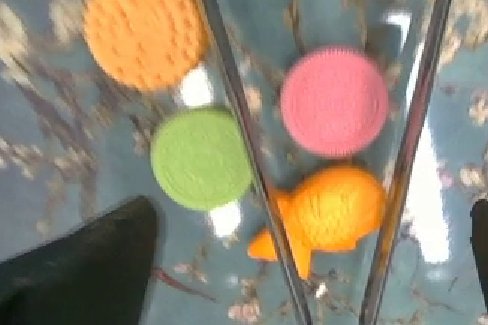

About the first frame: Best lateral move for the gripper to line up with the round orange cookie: left.
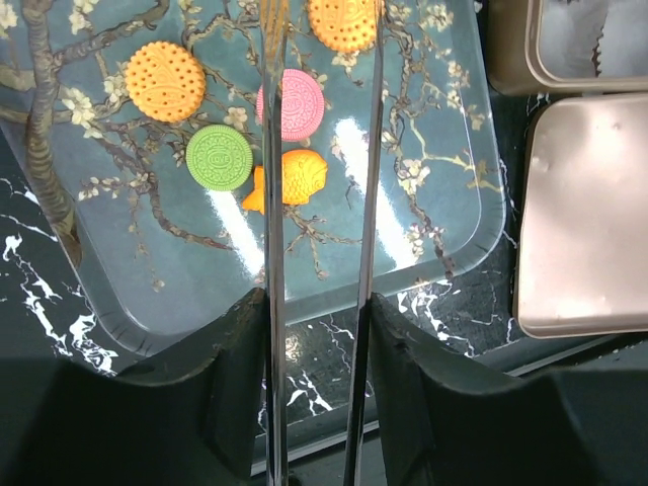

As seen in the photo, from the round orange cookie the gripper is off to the right.
